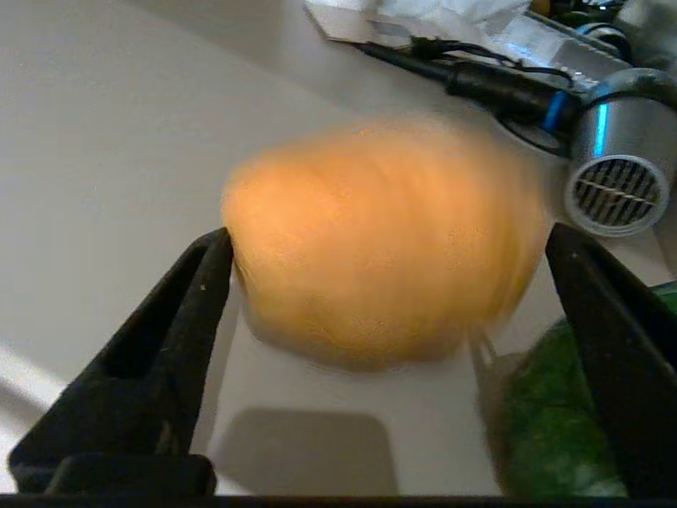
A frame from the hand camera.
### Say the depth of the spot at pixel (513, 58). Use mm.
361

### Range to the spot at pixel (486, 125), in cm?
32.8

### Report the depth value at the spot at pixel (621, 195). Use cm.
26.6

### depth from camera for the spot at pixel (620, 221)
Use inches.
10.9

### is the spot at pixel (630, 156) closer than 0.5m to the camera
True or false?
True.

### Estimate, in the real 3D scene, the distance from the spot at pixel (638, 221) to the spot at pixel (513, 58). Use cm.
17.1

